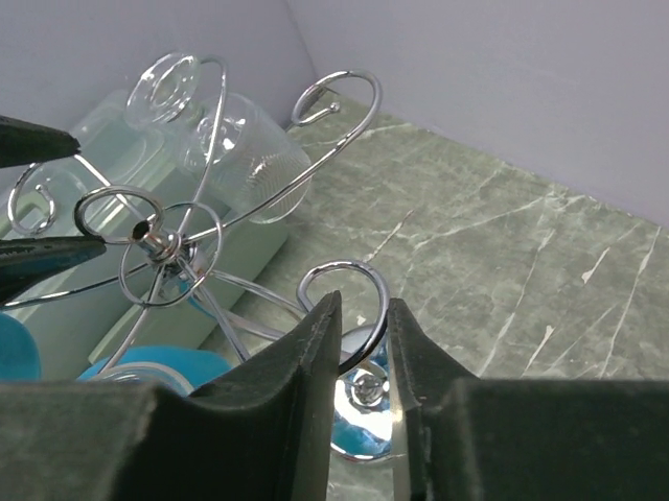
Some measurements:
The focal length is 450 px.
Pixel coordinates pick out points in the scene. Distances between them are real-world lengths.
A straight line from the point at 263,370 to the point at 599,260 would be 47.1 centimeters long.
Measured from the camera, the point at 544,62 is 41.1 centimeters away.
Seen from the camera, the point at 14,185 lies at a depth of 54.8 centimeters.
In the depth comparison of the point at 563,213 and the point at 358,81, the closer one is the point at 563,213.
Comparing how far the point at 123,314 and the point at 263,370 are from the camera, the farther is the point at 123,314.
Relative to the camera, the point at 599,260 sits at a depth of 45.5 centimeters.
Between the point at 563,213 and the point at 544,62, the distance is 17.3 centimeters.
